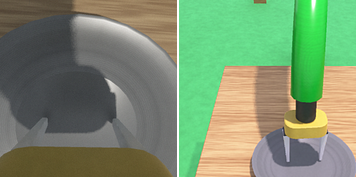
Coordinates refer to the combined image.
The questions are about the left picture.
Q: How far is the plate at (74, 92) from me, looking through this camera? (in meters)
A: 0.164 m
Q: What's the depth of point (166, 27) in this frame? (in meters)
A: 0.159 m
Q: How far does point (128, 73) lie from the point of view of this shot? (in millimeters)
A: 157 mm
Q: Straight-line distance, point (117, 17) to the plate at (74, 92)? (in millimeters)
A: 80 mm
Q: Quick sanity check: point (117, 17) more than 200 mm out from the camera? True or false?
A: False
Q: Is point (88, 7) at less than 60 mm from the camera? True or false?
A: False
